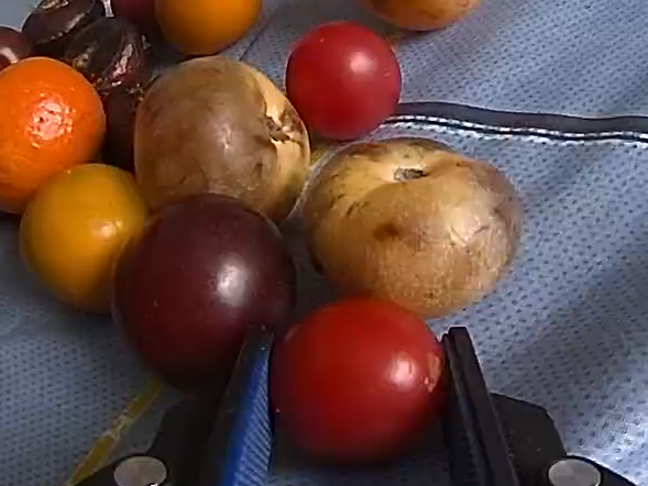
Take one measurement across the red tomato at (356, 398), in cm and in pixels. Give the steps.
Actual size ≈ 2.8 cm
Edge pixels: (356, 297), (356, 462)
Apparent size = 462 - 297 = 165 px
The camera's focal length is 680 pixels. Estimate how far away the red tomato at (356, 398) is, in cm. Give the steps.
Distance = focal length · actual size / apparent size = 680 · 2.8 / 165 = 11.5 cm
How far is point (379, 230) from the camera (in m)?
0.123
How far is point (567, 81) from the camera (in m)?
0.179
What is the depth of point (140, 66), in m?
0.224
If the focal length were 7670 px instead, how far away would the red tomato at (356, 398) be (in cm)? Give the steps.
Distance = focal length · actual size / apparent size = 7670 · 2.8 / 165 = 130.2 cm
